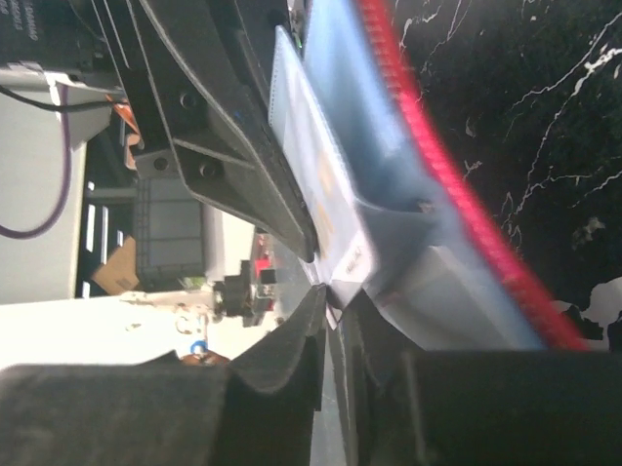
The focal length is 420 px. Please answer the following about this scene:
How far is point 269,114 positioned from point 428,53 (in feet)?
0.370

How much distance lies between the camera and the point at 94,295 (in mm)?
2528

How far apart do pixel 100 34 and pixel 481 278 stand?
8.14 inches

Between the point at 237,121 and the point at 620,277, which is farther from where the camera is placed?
the point at 237,121

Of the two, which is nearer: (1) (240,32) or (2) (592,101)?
(2) (592,101)

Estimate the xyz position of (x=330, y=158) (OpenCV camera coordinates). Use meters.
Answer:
(0.005, -0.018, 0.103)

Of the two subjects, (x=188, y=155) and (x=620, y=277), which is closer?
(x=620, y=277)

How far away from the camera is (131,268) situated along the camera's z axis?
8.065 ft

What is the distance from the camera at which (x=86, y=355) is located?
7.418 feet

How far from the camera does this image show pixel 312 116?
10.6cm

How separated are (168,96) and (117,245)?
2.726 metres

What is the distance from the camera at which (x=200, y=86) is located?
5.46 inches

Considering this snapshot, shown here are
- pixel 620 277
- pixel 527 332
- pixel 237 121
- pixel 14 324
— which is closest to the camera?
pixel 527 332

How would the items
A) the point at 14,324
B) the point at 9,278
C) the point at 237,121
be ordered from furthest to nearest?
the point at 9,278 → the point at 14,324 → the point at 237,121

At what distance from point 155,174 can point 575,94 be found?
163 mm

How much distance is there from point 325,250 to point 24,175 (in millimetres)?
3021

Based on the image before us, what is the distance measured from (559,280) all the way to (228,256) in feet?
7.744

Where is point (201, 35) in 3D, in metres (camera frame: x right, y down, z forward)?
(-0.035, -0.064, 0.139)

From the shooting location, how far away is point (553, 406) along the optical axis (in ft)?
0.099

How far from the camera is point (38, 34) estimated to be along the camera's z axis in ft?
0.649

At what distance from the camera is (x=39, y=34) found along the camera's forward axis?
198mm

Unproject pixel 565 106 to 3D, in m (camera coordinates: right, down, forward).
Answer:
(0.079, -0.039, 0.125)

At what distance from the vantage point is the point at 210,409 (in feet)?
0.104
